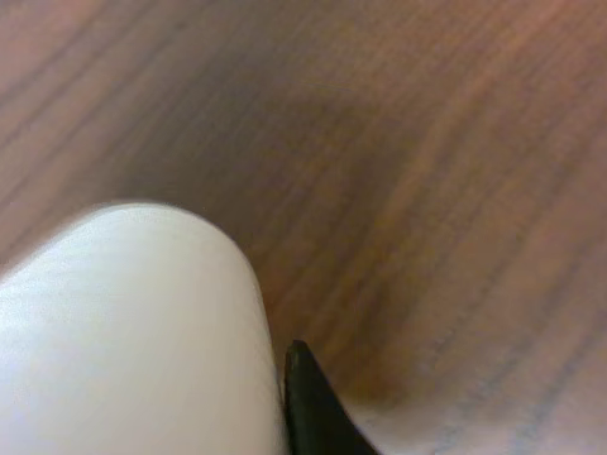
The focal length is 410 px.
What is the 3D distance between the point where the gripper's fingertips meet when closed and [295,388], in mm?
23

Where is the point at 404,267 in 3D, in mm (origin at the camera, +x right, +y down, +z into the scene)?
(27, 11, 114)

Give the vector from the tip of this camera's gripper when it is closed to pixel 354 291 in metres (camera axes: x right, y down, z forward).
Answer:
(0.022, -0.017, 0.022)

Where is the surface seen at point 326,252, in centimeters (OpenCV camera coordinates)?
(0.6, 0.7, 11.9)

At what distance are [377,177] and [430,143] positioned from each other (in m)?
0.02

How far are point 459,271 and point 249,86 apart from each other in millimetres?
81

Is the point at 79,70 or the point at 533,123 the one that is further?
the point at 79,70

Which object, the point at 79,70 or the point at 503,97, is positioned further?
the point at 79,70

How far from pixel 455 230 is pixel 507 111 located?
0.110ft

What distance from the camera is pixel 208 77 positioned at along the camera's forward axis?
0.13 m

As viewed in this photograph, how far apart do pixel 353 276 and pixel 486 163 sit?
46 millimetres

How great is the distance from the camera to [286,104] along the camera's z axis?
0.405 feet

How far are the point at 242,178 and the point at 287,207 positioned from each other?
17 mm

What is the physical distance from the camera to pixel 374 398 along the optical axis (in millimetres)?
114

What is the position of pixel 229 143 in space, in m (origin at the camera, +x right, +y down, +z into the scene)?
(-0.023, -0.026, 0.127)

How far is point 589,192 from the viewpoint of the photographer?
0.349ft

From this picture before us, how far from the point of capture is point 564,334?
0.347 feet

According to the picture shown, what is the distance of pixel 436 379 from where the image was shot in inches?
4.39

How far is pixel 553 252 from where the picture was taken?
0.352ft

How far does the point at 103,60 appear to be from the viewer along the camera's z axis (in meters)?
0.14

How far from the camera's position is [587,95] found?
0.11 m

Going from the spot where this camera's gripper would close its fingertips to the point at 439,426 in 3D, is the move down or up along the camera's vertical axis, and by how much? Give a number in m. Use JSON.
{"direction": "down", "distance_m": 0.018}

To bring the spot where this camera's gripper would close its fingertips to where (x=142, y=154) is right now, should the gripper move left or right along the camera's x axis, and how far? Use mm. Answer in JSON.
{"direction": "left", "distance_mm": 46}

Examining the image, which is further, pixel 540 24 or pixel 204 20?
pixel 204 20

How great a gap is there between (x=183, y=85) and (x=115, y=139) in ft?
0.10
